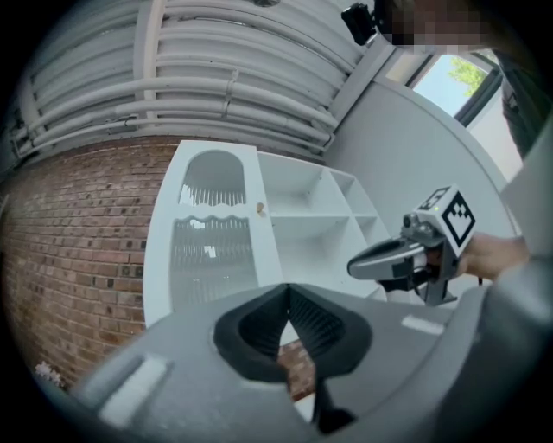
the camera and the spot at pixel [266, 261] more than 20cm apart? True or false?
True.
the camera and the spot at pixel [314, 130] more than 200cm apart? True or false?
False.
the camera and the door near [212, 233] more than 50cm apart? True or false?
False.
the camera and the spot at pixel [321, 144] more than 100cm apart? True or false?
True.
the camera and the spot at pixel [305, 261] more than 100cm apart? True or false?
False.
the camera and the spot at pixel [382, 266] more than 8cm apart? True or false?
True.
